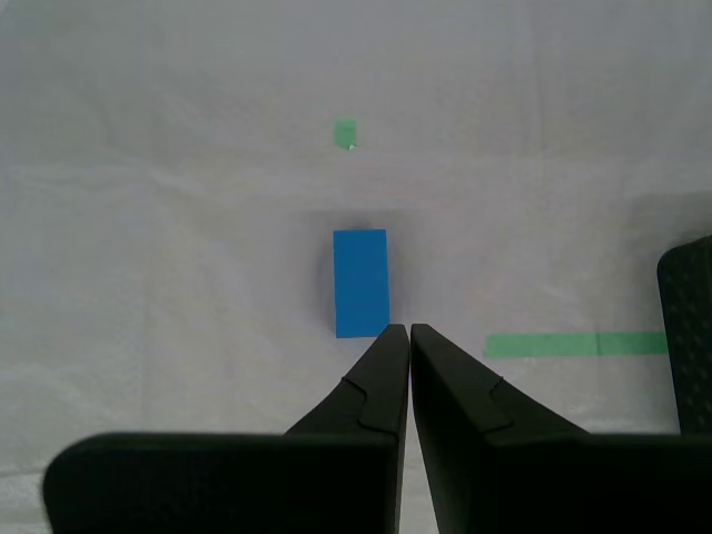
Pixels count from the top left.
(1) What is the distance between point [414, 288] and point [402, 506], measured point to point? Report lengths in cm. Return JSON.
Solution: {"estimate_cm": 16.7}
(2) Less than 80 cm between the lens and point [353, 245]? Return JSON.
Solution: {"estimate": true}
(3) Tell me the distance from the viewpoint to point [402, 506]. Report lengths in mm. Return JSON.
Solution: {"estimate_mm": 328}
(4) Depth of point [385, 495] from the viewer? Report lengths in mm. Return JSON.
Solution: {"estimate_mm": 36}
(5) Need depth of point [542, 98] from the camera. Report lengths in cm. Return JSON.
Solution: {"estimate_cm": 38.0}
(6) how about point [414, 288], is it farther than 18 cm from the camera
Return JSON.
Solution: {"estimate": true}
